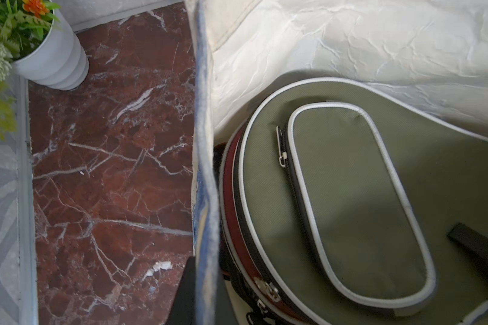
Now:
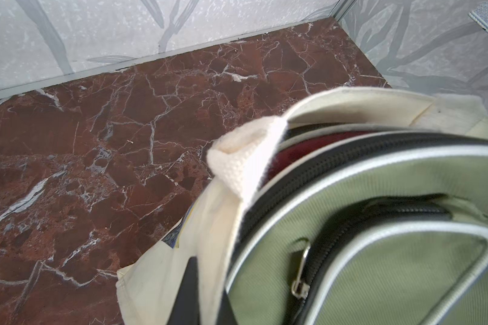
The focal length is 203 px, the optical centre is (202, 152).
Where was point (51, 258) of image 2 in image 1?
[152, 149]
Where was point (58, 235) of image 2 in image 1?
[157, 134]
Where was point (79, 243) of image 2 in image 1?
[172, 143]
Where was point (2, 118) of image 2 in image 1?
[123, 35]
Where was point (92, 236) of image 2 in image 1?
[181, 140]
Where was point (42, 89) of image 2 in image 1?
[152, 11]
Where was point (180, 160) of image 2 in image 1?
hidden
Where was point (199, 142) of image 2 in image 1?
hidden
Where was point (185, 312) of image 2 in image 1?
on the gripper
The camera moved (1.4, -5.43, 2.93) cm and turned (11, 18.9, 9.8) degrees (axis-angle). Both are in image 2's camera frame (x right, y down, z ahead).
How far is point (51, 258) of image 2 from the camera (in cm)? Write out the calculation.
Same point in image 1: (152, 149)
Lens distortion: small, but non-square pixels can throw off triangulation
Depth by eye ≈ 28.9 cm
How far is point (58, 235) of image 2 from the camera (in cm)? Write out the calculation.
Same point in image 1: (157, 134)
Lens distortion: small, but non-square pixels can throw off triangulation
Depth by eye ≈ 30.0 cm
